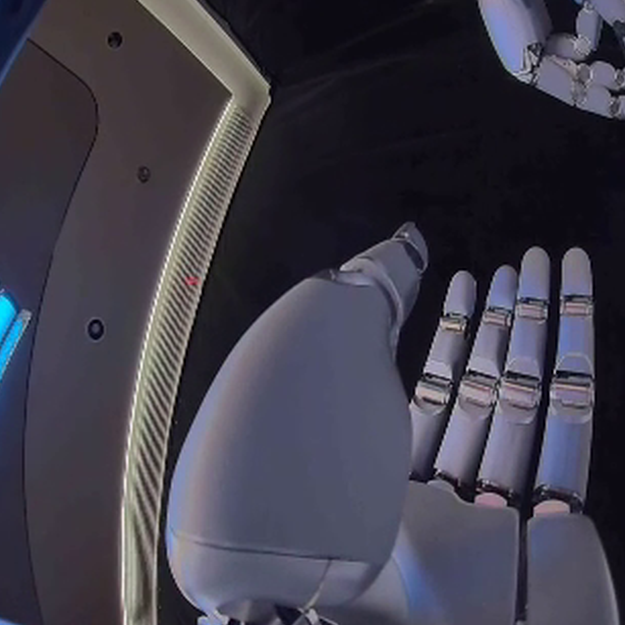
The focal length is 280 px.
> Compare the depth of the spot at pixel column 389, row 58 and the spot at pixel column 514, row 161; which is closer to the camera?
spot at pixel column 514, row 161
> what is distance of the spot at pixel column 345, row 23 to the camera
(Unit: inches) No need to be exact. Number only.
43
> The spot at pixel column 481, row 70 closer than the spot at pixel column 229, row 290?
Yep.
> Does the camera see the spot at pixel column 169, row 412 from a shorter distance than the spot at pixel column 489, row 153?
Nope.
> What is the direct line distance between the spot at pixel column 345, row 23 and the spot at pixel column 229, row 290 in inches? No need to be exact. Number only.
47
